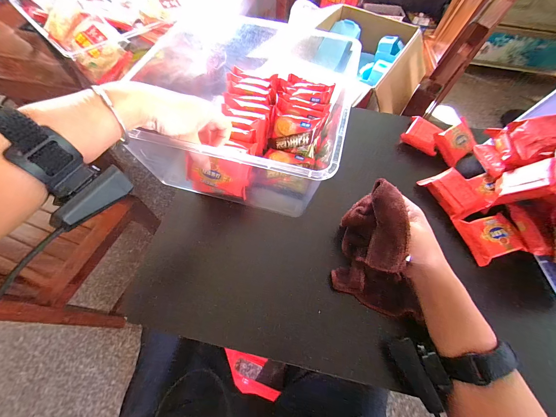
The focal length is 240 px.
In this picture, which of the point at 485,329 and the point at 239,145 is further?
the point at 239,145

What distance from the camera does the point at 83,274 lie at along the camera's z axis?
0.708m

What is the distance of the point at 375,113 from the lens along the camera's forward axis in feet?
1.790

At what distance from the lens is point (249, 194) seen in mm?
412

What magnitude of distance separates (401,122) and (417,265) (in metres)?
0.369

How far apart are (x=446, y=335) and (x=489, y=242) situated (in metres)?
0.191

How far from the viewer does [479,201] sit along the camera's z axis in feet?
1.280

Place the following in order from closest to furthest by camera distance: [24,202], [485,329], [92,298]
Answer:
1. [24,202]
2. [485,329]
3. [92,298]

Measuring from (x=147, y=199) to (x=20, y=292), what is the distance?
0.392 metres

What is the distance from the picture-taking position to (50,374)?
0.889 metres

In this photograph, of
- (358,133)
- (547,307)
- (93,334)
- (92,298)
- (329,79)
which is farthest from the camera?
(93,334)

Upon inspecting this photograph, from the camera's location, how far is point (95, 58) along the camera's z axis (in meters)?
0.461

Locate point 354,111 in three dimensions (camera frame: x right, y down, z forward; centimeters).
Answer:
(18.1, -23.0, 56.2)

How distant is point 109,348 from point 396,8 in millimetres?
3165

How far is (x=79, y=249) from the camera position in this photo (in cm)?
71.0

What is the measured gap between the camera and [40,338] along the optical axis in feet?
3.077

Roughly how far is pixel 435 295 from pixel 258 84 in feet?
1.437

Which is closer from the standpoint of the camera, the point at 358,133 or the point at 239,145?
the point at 239,145

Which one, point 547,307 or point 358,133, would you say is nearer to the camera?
point 547,307

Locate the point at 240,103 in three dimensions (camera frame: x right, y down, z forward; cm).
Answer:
(-6.6, -18.8, 42.1)

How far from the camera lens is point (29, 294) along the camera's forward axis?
2.101 feet

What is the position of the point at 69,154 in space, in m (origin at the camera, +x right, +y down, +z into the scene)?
(-0.171, -0.044, 0.194)

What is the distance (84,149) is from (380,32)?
3.513ft
